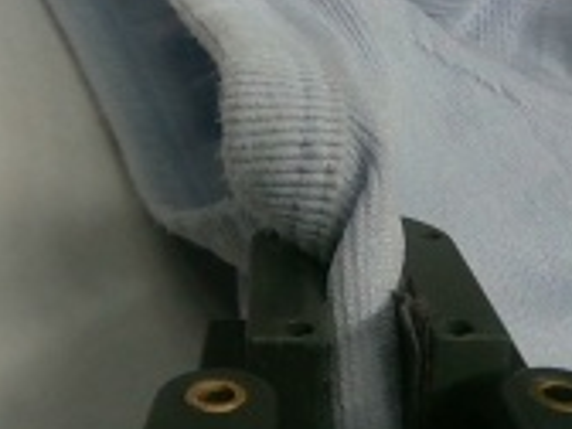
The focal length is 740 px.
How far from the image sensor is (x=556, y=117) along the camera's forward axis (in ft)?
0.648

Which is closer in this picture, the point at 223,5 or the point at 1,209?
the point at 223,5

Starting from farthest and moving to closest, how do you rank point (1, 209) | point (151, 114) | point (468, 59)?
point (468, 59), point (151, 114), point (1, 209)

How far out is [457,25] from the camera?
202 mm

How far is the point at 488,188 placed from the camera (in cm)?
18.2

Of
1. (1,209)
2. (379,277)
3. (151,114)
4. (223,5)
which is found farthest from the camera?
(151,114)

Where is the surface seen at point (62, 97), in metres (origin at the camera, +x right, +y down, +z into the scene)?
(-0.049, -0.026, 0.163)

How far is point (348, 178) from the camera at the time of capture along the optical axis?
0.098 m

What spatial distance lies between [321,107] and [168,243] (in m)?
0.063

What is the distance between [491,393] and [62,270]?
92 millimetres

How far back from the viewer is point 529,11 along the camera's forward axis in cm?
21.1

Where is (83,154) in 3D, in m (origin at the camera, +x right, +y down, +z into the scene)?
(-0.043, -0.013, 0.157)

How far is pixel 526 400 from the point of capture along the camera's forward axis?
0.231 ft

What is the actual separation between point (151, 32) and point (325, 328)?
0.354 ft

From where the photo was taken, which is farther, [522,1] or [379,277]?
[522,1]

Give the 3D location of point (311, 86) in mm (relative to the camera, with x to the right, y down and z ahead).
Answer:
(3, -17, 101)

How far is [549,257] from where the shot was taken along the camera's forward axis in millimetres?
184

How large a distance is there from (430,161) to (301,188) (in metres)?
0.087

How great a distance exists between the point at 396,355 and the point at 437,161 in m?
0.097

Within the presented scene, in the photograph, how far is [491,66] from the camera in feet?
0.649

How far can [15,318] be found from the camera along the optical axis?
0.429 ft

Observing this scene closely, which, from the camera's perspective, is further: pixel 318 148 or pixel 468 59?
pixel 468 59

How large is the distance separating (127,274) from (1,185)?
1.18 inches
